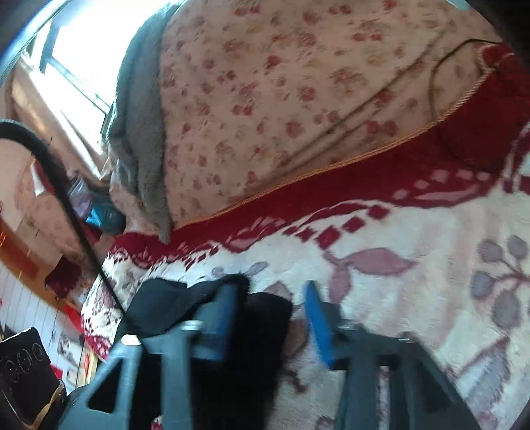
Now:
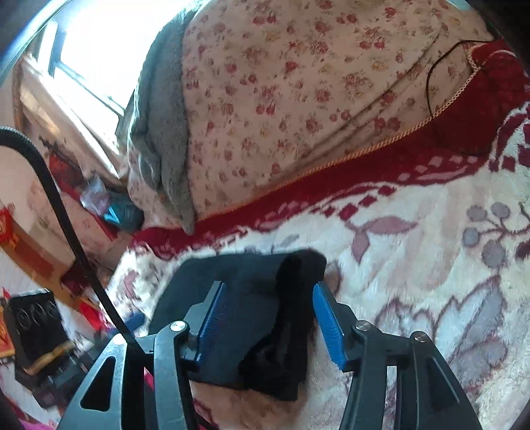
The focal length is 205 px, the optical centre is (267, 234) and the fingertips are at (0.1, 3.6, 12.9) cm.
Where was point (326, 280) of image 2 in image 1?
[292, 328]
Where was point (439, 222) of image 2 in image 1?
[442, 260]
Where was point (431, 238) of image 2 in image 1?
[431, 284]
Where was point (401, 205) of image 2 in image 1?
[395, 234]
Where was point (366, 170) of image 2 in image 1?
[355, 183]
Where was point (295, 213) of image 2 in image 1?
[269, 232]
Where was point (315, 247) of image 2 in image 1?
[286, 282]
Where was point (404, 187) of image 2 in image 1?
[401, 208]
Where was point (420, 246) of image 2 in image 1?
[417, 294]
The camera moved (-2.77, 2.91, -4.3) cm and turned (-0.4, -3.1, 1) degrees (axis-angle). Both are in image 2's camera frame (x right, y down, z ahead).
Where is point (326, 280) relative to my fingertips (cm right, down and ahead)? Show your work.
Same point in image 1: (292, 328)
Lens distortion: too large to triangulate
Depth ≈ 19.7 cm
Right of the camera ≈ 6.0 cm
Down from the camera ≈ 4.6 cm
From the fingertips = (right, down, depth) - fingertips = (6.0, 4.6, 19.7) - (0.1, 3.6, 12.9) = (5.9, 1.0, 6.8) cm
Would the fingertips close on that exact spot? no
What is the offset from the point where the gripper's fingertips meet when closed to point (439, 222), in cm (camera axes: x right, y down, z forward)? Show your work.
Same point in image 1: (442, 260)
Lens distortion: too large to triangulate
Depth ≈ 14.4 cm
Right of the camera ≈ 16.5 cm
Down from the camera ≈ -1.2 cm
From the fingertips = (right, down, depth) - fingertips = (16.5, -1.2, 14.4) - (0.1, 3.6, 12.9) = (16.4, -4.8, 1.5) cm
Would the fingertips close on that exact spot? no
